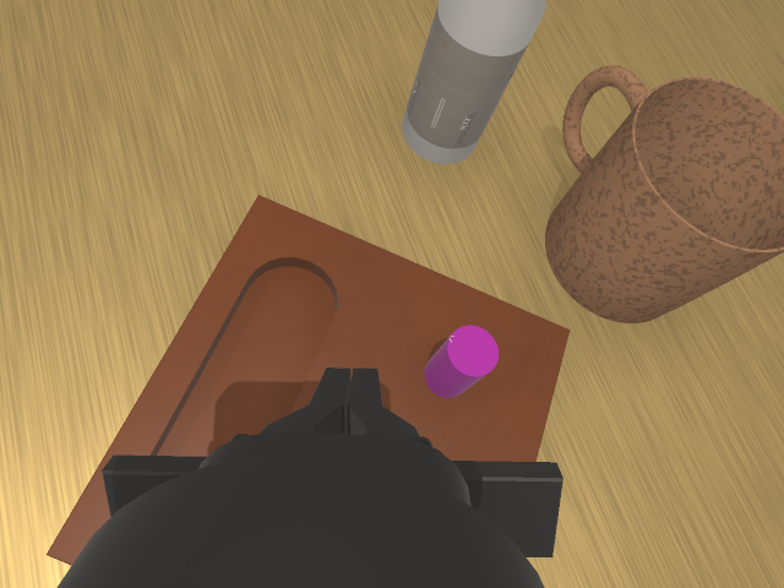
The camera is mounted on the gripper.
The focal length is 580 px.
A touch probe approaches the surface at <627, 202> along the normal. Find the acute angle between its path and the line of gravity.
89 deg

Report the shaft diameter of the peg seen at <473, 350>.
22 millimetres

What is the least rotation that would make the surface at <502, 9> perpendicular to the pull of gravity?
69 deg

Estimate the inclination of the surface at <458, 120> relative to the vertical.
0 deg

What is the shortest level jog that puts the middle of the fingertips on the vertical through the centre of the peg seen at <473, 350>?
64 millimetres

